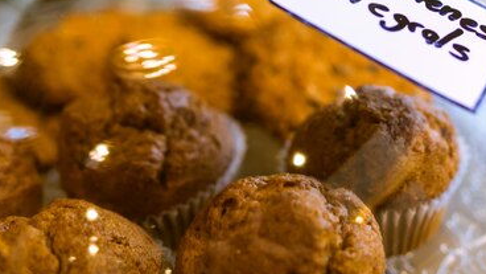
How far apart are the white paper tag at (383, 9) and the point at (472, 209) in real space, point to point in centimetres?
about 11.0cm
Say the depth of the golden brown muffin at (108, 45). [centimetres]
about 48.0cm
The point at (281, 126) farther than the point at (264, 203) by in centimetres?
about 9.1cm
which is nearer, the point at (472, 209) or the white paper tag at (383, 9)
the white paper tag at (383, 9)
